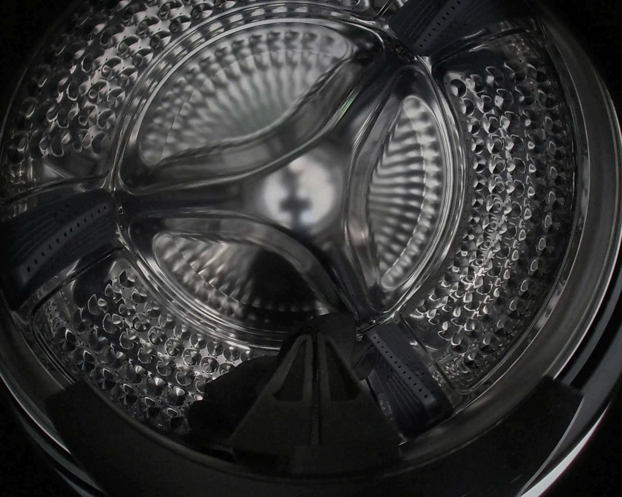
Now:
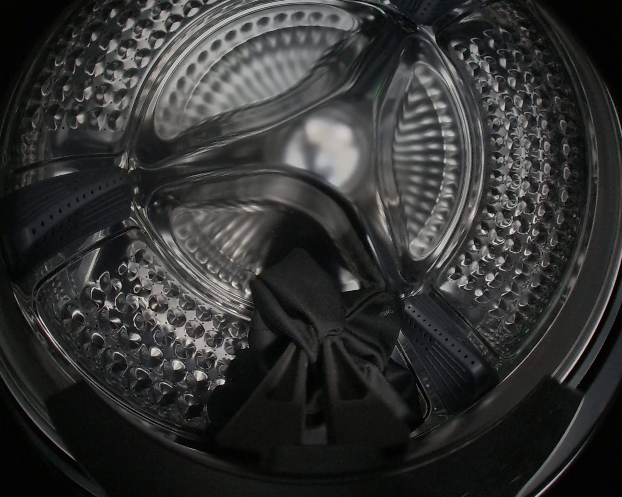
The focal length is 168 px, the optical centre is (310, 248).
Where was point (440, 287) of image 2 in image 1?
[409, 317]
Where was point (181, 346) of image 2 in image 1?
[162, 363]
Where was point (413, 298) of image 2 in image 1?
[381, 327]
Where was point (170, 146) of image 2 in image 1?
[154, 172]
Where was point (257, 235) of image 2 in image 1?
[234, 264]
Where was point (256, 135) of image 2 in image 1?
[234, 179]
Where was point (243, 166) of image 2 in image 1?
[222, 205]
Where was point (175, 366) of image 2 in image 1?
[157, 382]
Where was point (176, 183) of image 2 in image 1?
[158, 212]
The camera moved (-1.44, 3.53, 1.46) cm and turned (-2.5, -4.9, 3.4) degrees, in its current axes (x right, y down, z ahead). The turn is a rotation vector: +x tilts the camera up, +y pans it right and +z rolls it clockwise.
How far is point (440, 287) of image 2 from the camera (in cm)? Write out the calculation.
In image 1: (409, 317)
Lens distortion: too large to triangulate
Depth by eye ≈ 22.6 cm
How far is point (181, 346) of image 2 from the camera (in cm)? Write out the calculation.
In image 1: (162, 363)
Lens distortion: too large to triangulate
Depth by eye ≈ 14.2 cm
